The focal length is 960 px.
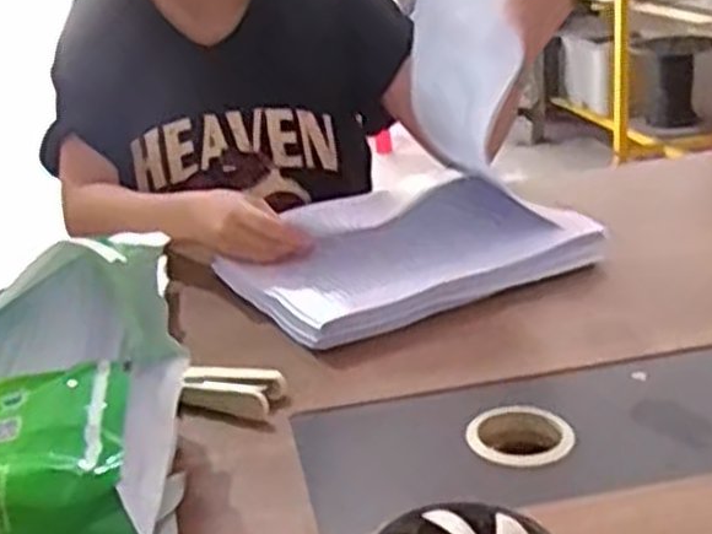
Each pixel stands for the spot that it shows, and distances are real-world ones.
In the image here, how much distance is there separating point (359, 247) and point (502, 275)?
0.132 m

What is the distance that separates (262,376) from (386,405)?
0.098m

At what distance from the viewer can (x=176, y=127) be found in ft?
3.799

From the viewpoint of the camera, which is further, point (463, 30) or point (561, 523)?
point (463, 30)

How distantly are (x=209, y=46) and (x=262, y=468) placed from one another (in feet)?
2.274

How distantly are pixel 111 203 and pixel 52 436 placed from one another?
57.5 centimetres

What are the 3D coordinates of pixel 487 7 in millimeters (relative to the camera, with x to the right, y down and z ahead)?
(123, -247, 925)

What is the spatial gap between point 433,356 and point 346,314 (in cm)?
7.9

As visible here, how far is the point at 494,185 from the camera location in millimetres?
982

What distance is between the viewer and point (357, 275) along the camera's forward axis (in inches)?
34.32

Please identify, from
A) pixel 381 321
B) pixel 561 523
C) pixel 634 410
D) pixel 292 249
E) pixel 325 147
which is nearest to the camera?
pixel 561 523

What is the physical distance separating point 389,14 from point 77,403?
86.9cm

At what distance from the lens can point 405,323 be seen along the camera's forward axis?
2.741ft

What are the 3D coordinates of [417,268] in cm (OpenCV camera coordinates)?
(5.4, 0.0, 88.2)

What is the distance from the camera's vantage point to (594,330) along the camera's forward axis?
0.842 meters

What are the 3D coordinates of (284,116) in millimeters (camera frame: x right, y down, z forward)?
(-90, -186, 1173)

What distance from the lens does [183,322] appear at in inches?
35.57

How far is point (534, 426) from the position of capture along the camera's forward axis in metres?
0.689

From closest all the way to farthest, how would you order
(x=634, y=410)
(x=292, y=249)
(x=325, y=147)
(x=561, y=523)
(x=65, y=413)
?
(x=65, y=413), (x=561, y=523), (x=634, y=410), (x=292, y=249), (x=325, y=147)

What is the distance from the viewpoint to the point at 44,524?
0.478m

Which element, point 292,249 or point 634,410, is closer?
point 634,410

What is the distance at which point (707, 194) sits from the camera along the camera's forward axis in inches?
43.70

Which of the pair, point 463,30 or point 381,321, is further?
point 463,30
